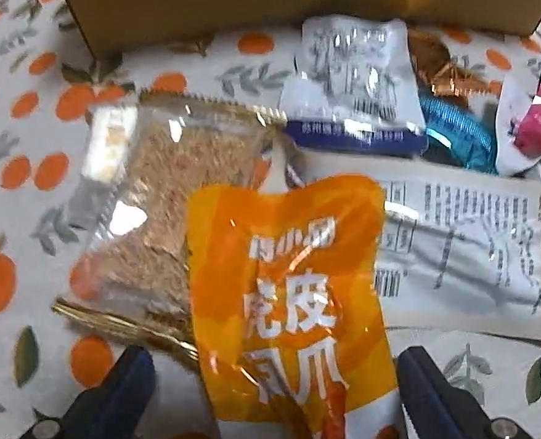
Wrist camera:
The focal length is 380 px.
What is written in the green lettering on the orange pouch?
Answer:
The large lettering on the orange pouch is white, not green.
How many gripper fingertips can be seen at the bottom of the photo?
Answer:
Two
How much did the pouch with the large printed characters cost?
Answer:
The photo can't tell that.
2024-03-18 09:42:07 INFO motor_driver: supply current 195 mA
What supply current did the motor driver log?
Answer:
195 mA
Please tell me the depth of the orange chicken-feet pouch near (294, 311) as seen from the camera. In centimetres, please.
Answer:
I'd say 11.3 cm.
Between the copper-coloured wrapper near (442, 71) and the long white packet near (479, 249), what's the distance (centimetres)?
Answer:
10.2 cm or so.
